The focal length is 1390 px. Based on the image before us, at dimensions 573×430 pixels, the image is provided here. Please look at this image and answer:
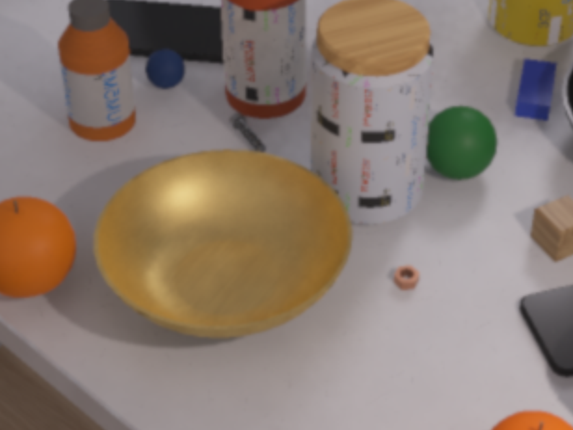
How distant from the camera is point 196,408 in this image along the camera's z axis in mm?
904

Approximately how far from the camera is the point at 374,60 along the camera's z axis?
92.3 cm

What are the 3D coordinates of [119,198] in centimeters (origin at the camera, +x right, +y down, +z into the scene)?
(-11.7, -1.2, 98.6)

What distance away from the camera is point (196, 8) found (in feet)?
3.993

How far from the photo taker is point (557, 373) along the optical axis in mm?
918

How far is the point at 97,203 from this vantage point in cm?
104.7

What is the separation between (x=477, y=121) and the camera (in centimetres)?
102.9

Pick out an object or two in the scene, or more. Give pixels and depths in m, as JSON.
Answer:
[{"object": "ball", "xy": [164, 69], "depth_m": 1.124}, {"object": "block", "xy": [536, 90], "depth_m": 1.119}]

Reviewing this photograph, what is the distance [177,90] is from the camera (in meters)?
1.146

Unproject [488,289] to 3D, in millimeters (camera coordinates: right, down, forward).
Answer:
(143, 53, 979)

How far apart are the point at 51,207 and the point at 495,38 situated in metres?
0.444

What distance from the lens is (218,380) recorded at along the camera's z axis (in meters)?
0.921
